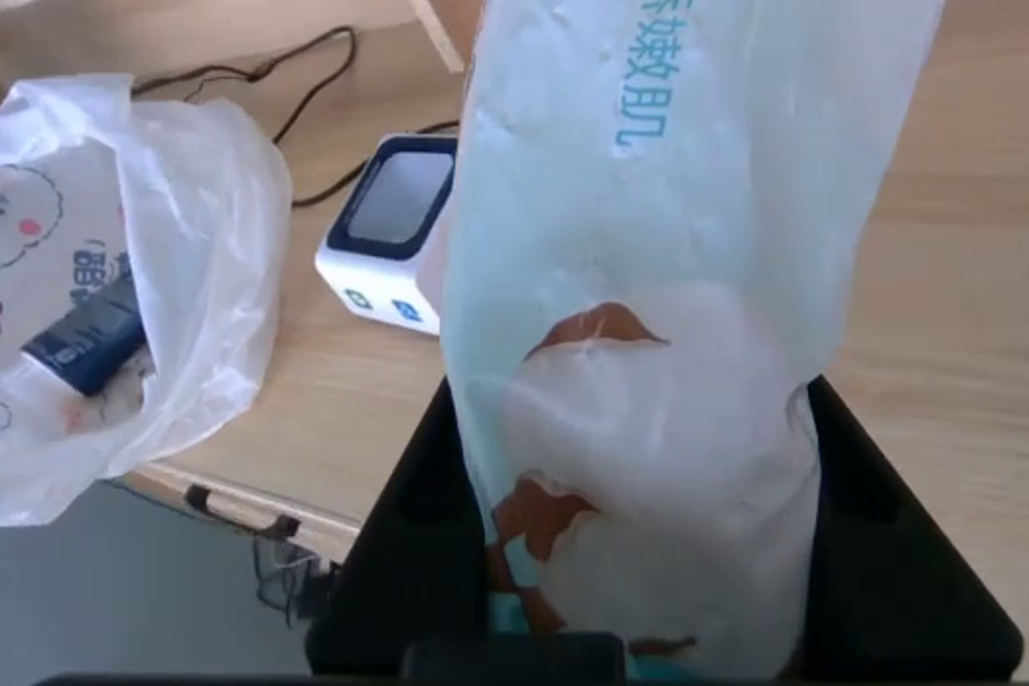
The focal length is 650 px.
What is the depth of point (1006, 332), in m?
0.289
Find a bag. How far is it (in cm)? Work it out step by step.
Pixel: (144, 156)
Edge pixels: (121, 75), (121, 474)
Size in the image = 474 − 75 = 399 px
Real size ≈ 26.3 cm
Distance from the camera = focal length × real size / size in the image = 650 × 26.3 / 399 = 42.8 cm
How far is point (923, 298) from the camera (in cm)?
31.0
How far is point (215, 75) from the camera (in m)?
0.818
